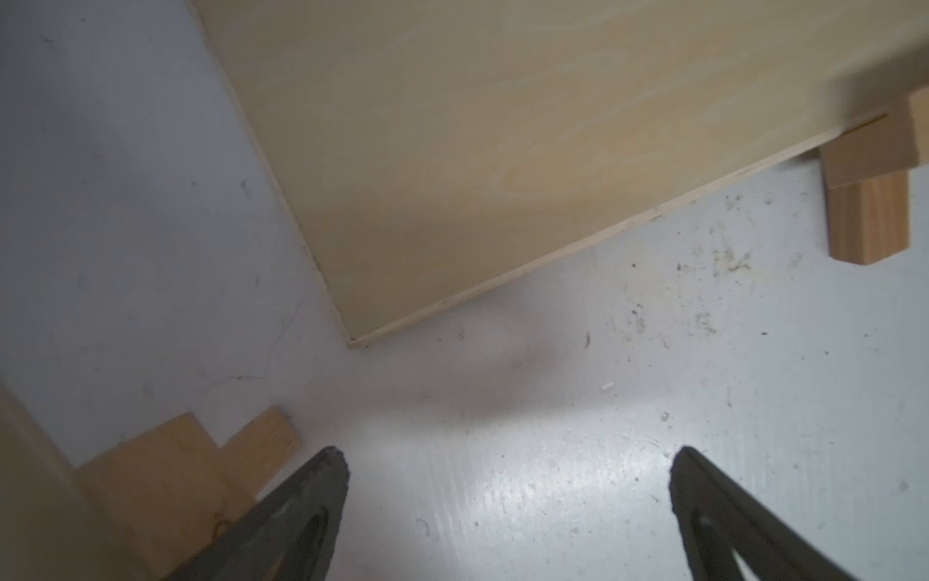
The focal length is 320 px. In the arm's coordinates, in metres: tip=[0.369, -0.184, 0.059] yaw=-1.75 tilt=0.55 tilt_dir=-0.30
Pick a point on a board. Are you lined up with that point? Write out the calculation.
Board: at (469, 136)
Going straight down, the gripper lands at: (474, 438)
Offset right in the image ≈ -0.002 m
Offset up in the image ≈ 0.113 m
Image right, in the arm's axes = (cos(yaw), sin(yaw)) = (cos(-1.75), sin(-1.75)) = (-0.178, -0.984)
Image up, in the arm's axes = (-sin(yaw), cos(yaw)) = (0.984, -0.178)
Move = offset right × image right + offset up × image up = -0.002 × (-0.178, -0.984) + 0.113 × (0.984, -0.178) = (0.112, -0.018) m
New position = tip + move = (0.369, -0.184) + (0.112, -0.018) = (0.481, -0.202) m
Length of the move = √(0.112² + (-0.018)²) = 0.113 m
Lined up (within 0.02 m)? 0.113 ≥ 0.02, so no
